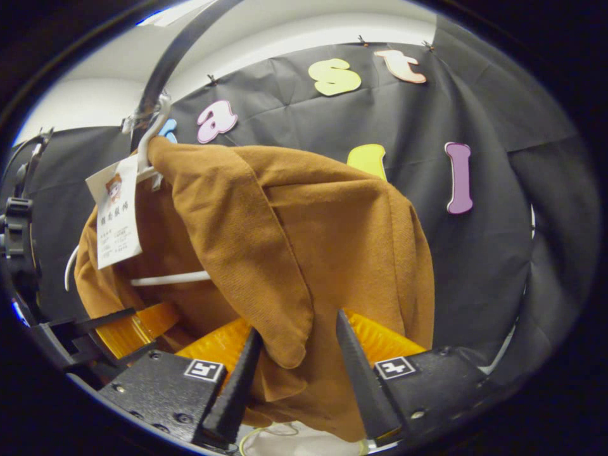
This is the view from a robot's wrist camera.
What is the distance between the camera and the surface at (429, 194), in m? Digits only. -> 0.566
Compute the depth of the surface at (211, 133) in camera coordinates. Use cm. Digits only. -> 72.3
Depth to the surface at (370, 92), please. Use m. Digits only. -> 0.570
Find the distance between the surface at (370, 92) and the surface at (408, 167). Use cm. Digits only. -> 36.3
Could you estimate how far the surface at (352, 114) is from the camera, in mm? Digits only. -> 600
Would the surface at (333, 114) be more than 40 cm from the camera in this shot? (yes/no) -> yes
